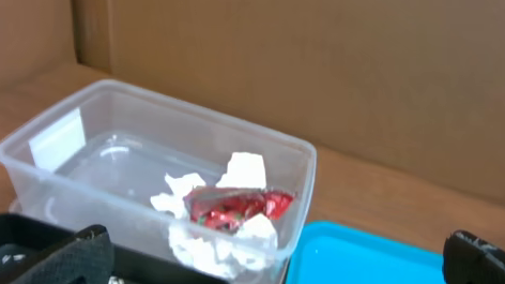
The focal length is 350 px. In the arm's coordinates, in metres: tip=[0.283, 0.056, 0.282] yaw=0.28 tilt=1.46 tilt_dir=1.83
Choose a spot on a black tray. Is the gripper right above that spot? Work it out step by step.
Black tray: at (9, 237)
Where the gripper would land: below the picture
Error right in the picture ≈ -0.225 m
Error up in the picture ≈ 0.175 m
Picture right, in the arm's axes = (cos(yaw), sin(yaw)) = (cos(0.28), sin(0.28)) = (0.961, 0.276)
Picture up, in the arm's axes = (-sin(yaw), cos(yaw)) = (-0.276, 0.961)
Move = error right * picture right + error up * picture up = -0.225 * (0.961, 0.276) + 0.175 * (-0.276, 0.961) = (-0.265, 0.106) m
Target = tip + move = (0.283, 0.056) + (-0.265, 0.106) = (0.018, 0.162) m
Length of the move = sqrt((-0.265)^2 + 0.106^2) = 0.285 m
Lined up (within 0.02 m)? 0.285 >= 0.02, so no
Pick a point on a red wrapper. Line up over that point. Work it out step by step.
Red wrapper: at (220, 207)
Where the gripper would land: below the picture
Error right in the picture ≈ -0.016 m
Error up in the picture ≈ 0.221 m
Picture right, in the arm's axes = (cos(yaw), sin(yaw)) = (cos(0.28), sin(0.28)) = (0.961, 0.276)
Picture up, in the arm's axes = (-sin(yaw), cos(yaw)) = (-0.276, 0.961)
Move = error right * picture right + error up * picture up = -0.016 * (0.961, 0.276) + 0.221 * (-0.276, 0.961) = (-0.076, 0.208) m
Target = tip + move = (0.283, 0.056) + (-0.076, 0.208) = (0.207, 0.264) m
Length of the move = sqrt((-0.076)^2 + 0.208^2) = 0.221 m
Lined up before moving (within 0.02 m)? 0.221 >= 0.02, so no
